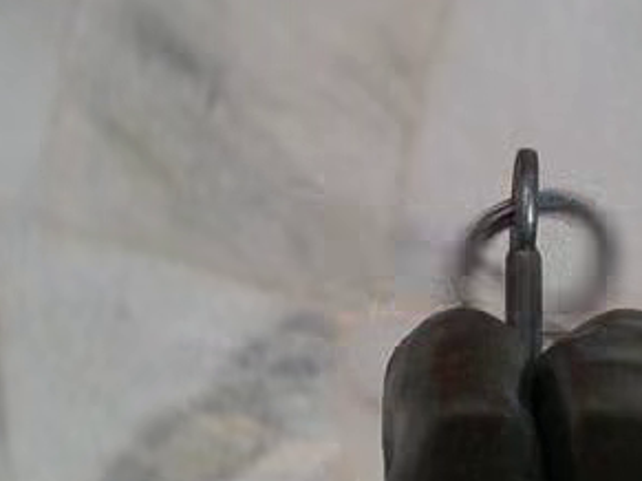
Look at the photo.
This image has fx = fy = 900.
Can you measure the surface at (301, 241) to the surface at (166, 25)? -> Close to 0.211 metres.
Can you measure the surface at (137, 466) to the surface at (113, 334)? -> Close to 0.115 metres.
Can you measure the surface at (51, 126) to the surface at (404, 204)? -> Close to 0.326 metres.
